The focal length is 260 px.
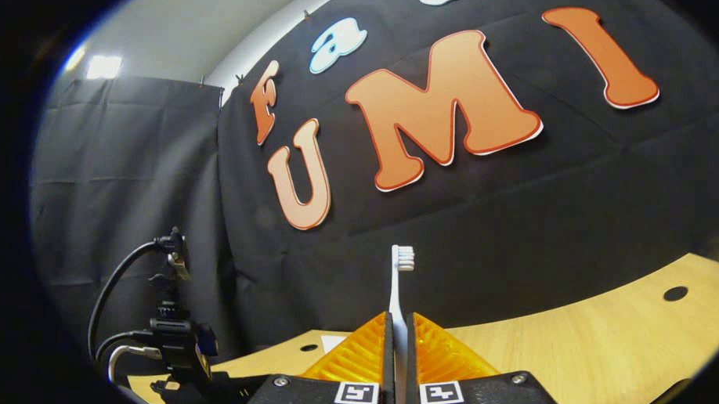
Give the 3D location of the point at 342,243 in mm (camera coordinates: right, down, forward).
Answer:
(-46, 122, 654)

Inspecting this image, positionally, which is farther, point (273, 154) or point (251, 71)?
point (251, 71)

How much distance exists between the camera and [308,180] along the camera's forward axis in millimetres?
720

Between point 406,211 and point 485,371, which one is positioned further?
point 406,211

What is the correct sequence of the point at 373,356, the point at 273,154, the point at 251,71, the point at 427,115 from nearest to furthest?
the point at 373,356
the point at 427,115
the point at 273,154
the point at 251,71

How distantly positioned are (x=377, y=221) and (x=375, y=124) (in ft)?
0.832

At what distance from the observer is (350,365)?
8.4 centimetres

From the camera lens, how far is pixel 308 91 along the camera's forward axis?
0.706 meters

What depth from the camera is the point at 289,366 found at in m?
0.440

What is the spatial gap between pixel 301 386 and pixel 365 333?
0.191ft

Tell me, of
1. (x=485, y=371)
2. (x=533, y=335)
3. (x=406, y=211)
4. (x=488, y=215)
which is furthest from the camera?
(x=406, y=211)

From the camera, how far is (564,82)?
29.1 cm

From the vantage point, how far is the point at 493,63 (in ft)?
1.213

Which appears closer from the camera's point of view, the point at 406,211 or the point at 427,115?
the point at 427,115

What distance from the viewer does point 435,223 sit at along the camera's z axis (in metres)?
0.489

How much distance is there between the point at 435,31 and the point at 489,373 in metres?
0.654

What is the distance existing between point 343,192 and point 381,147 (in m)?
0.166

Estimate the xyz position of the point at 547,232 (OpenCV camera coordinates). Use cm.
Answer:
(32.8, 6.2, 35.0)

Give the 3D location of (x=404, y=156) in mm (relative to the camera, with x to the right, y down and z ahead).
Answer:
(94, -111, 519)

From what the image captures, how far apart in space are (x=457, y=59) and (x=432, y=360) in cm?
55.4

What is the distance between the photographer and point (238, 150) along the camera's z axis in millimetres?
1006

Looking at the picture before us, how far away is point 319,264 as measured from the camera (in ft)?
2.331

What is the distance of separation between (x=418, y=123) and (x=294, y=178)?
17.11 inches
